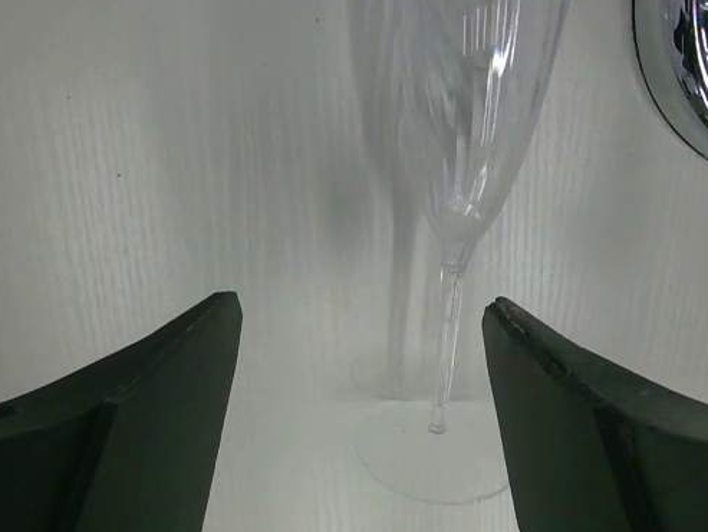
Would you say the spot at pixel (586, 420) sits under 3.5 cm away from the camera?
no
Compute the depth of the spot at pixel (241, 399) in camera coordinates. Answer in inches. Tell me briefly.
The distance between the lens and the spot at pixel (241, 399) is 9 in.
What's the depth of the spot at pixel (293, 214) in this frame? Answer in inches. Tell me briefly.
Measured from the camera, the spot at pixel (293, 214) is 8 in away.
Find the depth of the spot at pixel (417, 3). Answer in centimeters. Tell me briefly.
In this image, the depth of the spot at pixel (417, 3) is roughly 19 cm.
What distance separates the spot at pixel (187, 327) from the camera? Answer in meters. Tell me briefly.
Along the camera's viewing axis, the spot at pixel (187, 327) is 0.12 m out.
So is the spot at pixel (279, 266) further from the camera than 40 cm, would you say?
no
